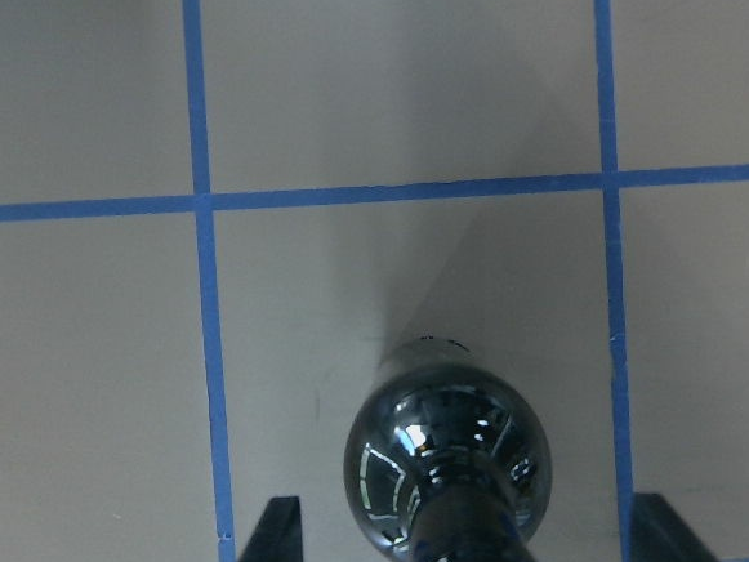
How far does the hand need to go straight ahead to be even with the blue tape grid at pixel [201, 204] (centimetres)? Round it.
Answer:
Around 20 cm.
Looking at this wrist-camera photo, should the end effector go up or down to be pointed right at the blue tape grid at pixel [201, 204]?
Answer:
Up.
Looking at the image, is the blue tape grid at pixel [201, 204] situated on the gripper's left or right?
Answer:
Left.
